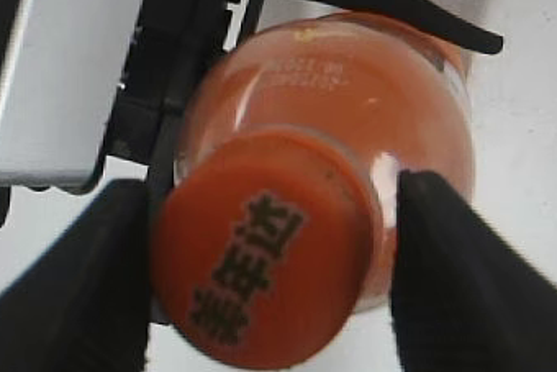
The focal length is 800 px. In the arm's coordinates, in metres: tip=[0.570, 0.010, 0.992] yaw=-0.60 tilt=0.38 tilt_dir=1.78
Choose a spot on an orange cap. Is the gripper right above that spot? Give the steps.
Orange cap: at (264, 236)
Spot straight below the gripper: (273, 236)
Error right in the image ≈ 0.004 m
Error up in the image ≈ 0.007 m
Image right, in the arm's axes = (cos(yaw), sin(yaw)) = (cos(-0.60), sin(-0.60)) = (0.825, -0.565)
Image up, in the arm's axes = (-sin(yaw), cos(yaw)) = (0.565, 0.825)
Move = error right × image right + error up × image up = 0.004 × (0.825, -0.565) + 0.007 × (0.565, 0.825) = (0.007, 0.004) m
New position = tip + move = (0.570, 0.010) + (0.007, 0.004) = (0.577, 0.014) m
Distance to move = √(0.007² + 0.004²) = 0.008 m
Lined up (within 0.02 m)? 0.008 < 0.02, so yes
